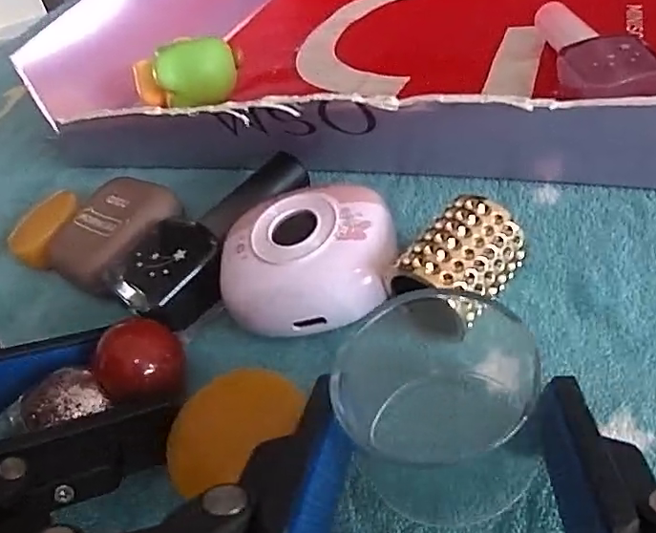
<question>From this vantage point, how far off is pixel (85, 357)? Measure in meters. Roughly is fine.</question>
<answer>roughly 0.16 meters</answer>
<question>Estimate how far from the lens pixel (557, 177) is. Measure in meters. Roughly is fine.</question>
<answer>roughly 0.17 meters</answer>
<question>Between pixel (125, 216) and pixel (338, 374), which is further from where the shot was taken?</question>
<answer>pixel (125, 216)</answer>
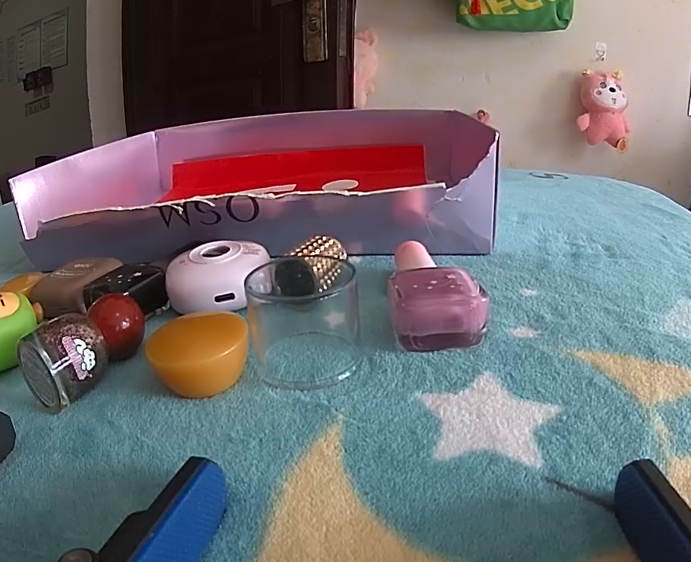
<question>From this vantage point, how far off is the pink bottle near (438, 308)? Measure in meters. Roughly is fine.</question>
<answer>roughly 0.16 meters</answer>
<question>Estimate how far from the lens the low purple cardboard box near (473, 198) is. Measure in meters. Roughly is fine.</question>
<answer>roughly 0.23 meters</answer>
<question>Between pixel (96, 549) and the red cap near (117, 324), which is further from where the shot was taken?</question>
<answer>the red cap near (117, 324)</answer>
